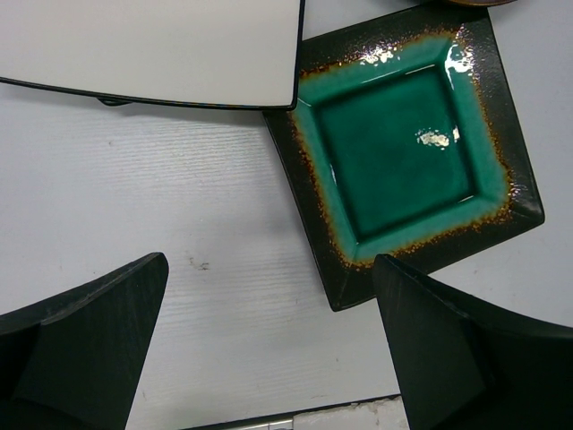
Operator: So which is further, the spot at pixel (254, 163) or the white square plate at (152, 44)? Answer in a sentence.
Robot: It's the spot at pixel (254, 163).
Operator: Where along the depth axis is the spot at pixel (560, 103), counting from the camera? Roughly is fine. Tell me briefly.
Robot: 32 centimetres from the camera.
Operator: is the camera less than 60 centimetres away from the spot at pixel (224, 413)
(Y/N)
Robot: Y
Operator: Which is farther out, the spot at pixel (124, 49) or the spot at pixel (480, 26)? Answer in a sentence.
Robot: I think the spot at pixel (480, 26).
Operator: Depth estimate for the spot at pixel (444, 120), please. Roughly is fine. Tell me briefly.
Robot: Roughly 29 centimetres from the viewpoint.
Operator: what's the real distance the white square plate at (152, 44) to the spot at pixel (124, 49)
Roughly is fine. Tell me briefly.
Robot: approx 2 centimetres
